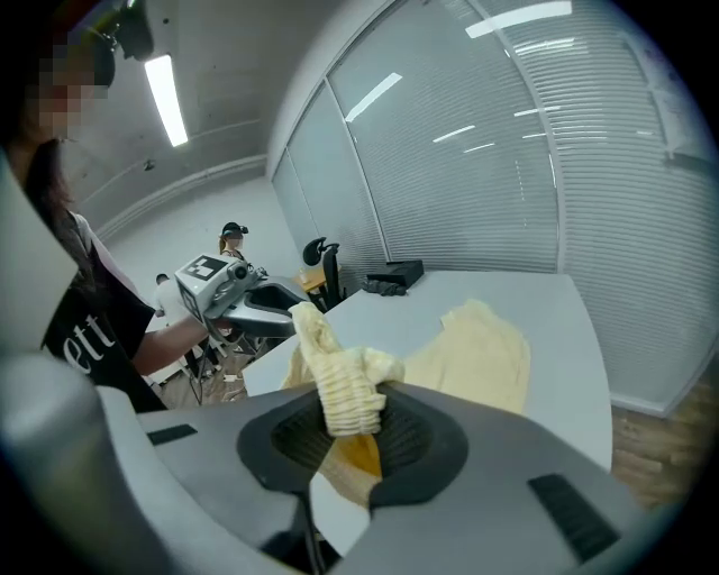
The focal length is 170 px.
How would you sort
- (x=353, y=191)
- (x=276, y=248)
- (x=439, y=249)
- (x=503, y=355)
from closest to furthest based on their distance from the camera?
1. (x=503, y=355)
2. (x=439, y=249)
3. (x=353, y=191)
4. (x=276, y=248)

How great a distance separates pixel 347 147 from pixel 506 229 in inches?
45.80

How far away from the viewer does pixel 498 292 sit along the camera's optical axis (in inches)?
20.75

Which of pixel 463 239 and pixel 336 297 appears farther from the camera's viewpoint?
pixel 336 297

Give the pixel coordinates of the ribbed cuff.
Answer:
[344, 393]

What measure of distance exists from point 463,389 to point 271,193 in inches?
131.16

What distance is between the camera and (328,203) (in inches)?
60.50

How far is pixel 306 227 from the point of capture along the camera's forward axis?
214.0 cm

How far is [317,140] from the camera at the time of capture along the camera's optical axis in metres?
1.192

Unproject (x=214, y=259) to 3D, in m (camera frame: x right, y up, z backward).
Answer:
(-0.210, 0.045, -0.198)

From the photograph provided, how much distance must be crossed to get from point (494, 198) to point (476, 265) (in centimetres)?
35.4

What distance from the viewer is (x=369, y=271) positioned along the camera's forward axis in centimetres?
157.1

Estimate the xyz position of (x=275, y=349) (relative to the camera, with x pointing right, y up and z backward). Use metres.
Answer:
(-0.361, -0.249, -0.663)

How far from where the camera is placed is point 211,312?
168mm

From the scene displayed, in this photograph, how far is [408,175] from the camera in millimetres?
846

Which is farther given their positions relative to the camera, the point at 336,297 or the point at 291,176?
the point at 291,176

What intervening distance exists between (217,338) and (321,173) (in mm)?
1675

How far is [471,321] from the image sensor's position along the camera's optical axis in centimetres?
44.0
